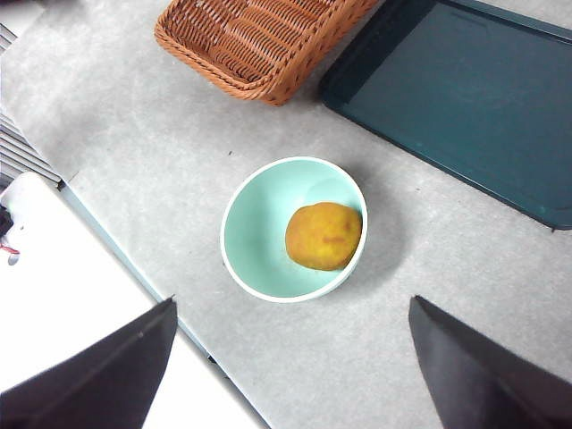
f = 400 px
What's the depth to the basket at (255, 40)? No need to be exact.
About 46 cm.

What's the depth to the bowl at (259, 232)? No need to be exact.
About 36 cm.

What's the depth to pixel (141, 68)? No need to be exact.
About 52 cm.

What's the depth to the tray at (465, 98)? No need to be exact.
About 36 cm.

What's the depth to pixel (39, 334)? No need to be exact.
About 42 cm.

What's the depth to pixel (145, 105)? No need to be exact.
About 50 cm.

